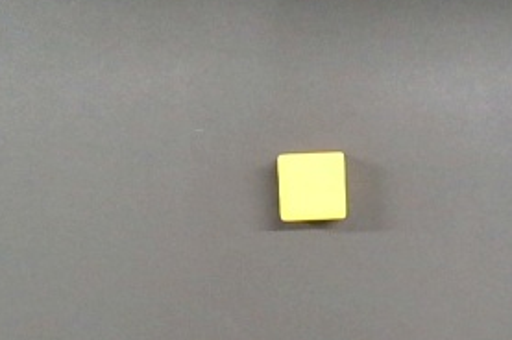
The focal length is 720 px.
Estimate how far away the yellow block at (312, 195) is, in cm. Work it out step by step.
True span: about 5.0 cm
Opposite edges: (310, 154), (314, 221)
Apparent span = sqrt((314 - 310)^2 + (221 - 154)^2) = 67 px
Distance from the camera = focal length * true span / apparent span = 720 * 5.0 / 67 = 53.7 cm
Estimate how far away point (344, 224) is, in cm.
59.5
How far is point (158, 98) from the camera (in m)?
0.586
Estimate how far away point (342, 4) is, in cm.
57.0
